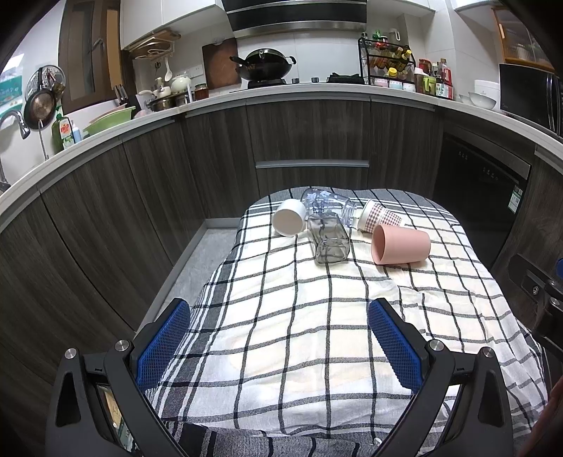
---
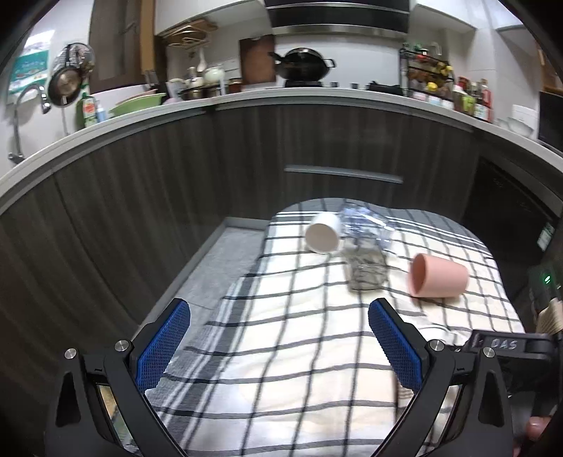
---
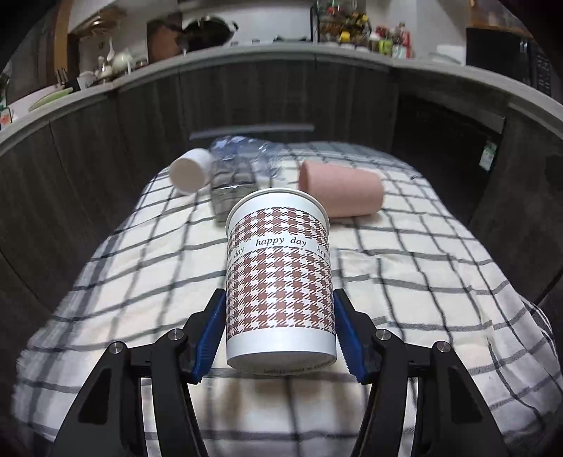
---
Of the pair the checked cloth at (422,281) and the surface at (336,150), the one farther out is the surface at (336,150).
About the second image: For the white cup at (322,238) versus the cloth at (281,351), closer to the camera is the cloth.
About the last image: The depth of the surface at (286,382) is five inches.
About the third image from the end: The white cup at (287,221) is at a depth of eighteen inches.
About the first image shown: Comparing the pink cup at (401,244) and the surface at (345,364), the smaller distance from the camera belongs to the surface at (345,364).
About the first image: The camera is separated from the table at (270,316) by twelve inches.
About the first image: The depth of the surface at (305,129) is thirty-seven inches.
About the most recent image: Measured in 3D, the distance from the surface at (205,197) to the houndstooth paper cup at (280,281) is eleven inches.
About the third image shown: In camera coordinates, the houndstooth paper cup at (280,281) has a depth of four inches.
